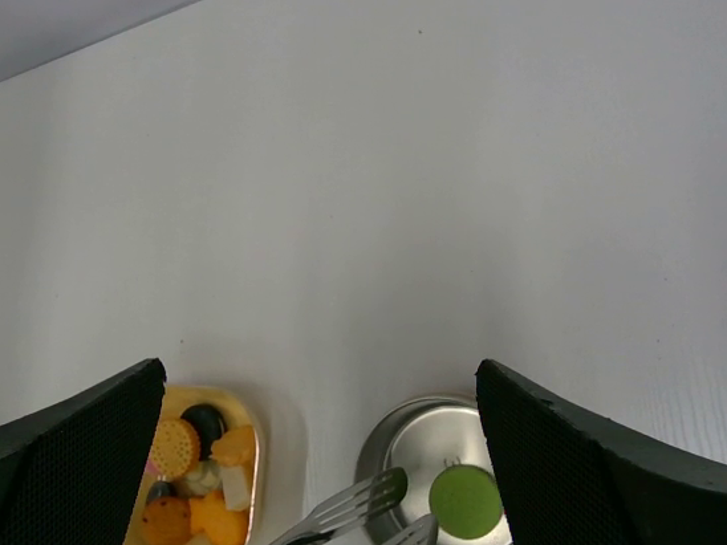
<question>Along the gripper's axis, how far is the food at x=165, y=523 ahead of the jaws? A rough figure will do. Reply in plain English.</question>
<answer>Depth-wise, along the approach, the food at x=165, y=523 lies in front of the fingers by 5 cm.</answer>
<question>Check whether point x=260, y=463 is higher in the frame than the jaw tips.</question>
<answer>No.</answer>
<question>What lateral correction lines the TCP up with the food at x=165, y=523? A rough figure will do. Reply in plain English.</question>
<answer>Measured sideways from the fingers, the position of the food at x=165, y=523 is 13 cm to the left.</answer>
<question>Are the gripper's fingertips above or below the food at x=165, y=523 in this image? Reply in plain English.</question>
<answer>In the image, the gripper's fingertips are above the food at x=165, y=523.</answer>
